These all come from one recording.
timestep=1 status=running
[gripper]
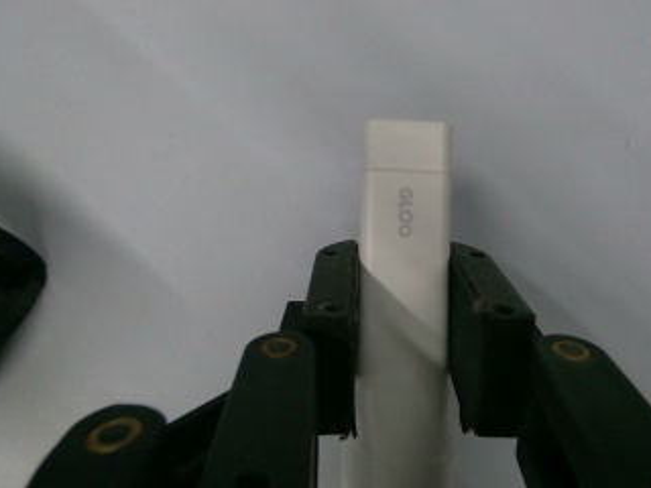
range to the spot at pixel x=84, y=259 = 142 mm
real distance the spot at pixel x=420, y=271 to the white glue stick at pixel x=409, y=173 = 20 mm
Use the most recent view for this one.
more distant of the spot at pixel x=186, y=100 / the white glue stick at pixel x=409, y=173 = the spot at pixel x=186, y=100
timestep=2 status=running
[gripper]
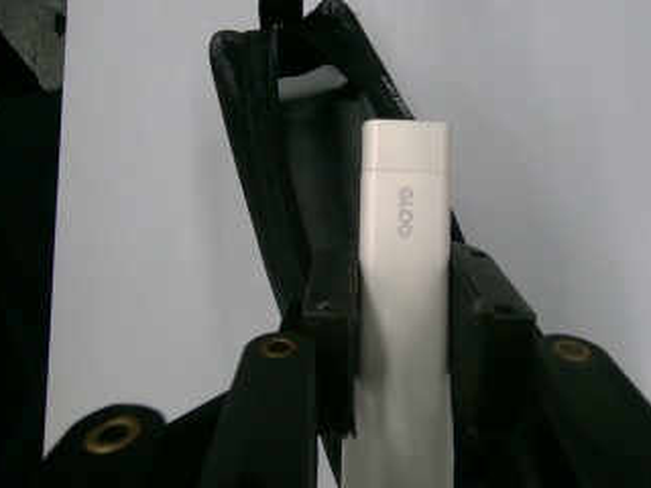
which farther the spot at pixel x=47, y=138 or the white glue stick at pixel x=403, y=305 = the spot at pixel x=47, y=138
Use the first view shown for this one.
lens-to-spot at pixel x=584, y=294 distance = 126 mm
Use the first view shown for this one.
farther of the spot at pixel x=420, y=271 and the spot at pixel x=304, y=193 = the spot at pixel x=304, y=193
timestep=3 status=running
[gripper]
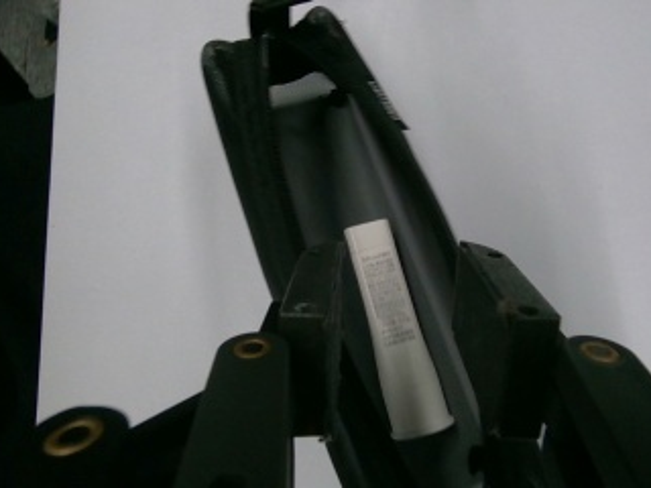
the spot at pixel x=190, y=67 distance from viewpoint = 237 mm
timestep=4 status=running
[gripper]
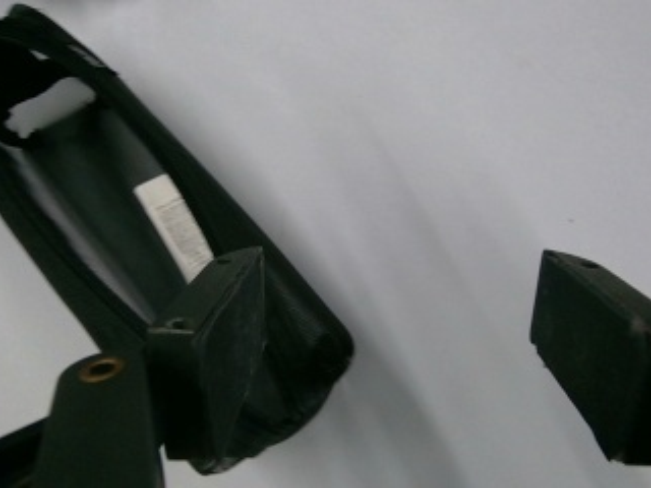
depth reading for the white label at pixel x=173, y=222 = 222 mm
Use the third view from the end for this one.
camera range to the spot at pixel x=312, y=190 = 214 mm
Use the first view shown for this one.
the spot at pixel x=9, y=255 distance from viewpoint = 131 mm
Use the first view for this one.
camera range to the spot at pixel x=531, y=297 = 127 mm
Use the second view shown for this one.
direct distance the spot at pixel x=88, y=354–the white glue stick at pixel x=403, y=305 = 174 mm
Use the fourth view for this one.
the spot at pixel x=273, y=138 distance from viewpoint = 236 mm
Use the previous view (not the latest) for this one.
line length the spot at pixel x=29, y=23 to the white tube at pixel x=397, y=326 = 1186 mm
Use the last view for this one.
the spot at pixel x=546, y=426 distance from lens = 185 mm
